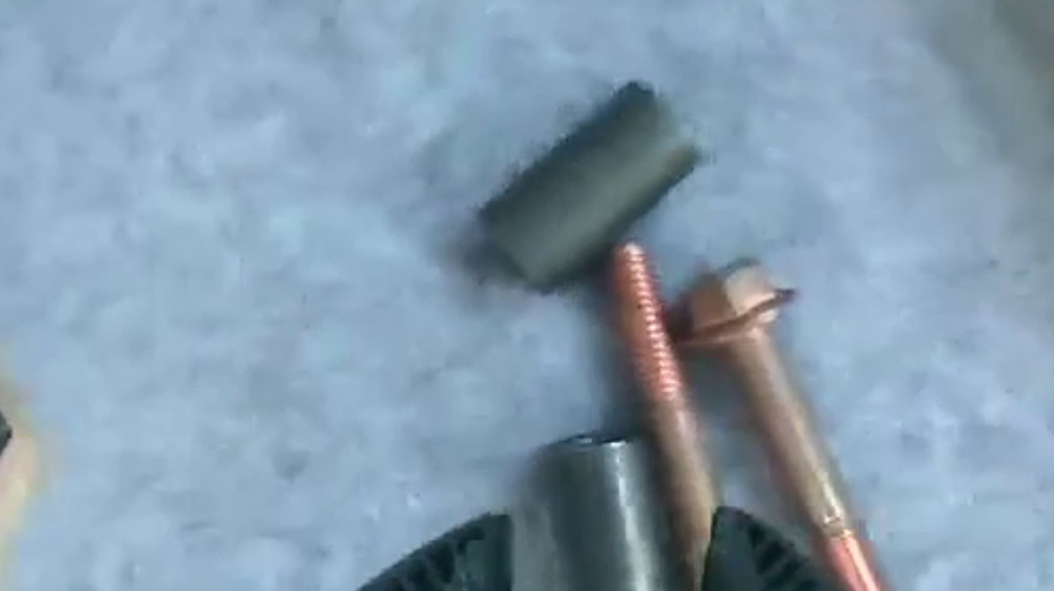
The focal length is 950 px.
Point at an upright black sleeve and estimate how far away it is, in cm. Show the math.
Pixel: (616, 543)
Edge pixels: (555, 554), (669, 530)
Apparent size = sqrt((669 - 555)^2 + (554 - 530)^2) = 116 px
Physical size: about 2.0 cm
Depth = focal length * physical size / apparent size = 950 * 2.0 / 116 = 16.4 cm
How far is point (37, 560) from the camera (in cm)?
16.6
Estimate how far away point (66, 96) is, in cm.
16.2
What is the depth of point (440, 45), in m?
0.16
